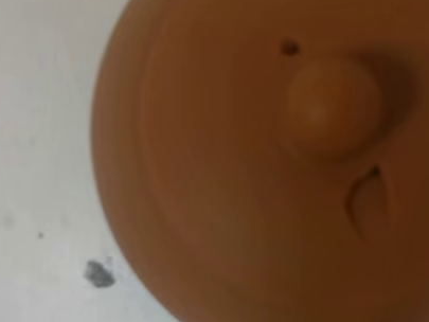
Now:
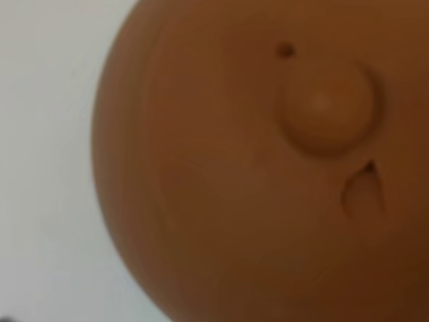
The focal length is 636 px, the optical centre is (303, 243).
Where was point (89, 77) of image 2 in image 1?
out of view
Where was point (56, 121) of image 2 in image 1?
out of view
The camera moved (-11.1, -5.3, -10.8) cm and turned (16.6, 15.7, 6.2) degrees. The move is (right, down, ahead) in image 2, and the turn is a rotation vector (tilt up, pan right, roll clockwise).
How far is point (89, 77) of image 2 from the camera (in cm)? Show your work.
Match in image 1: out of view, so can't triangulate
Depth by eye: about 27.4 cm
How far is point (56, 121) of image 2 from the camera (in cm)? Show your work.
Match in image 1: out of view, so can't triangulate
Depth by eye: about 26.8 cm
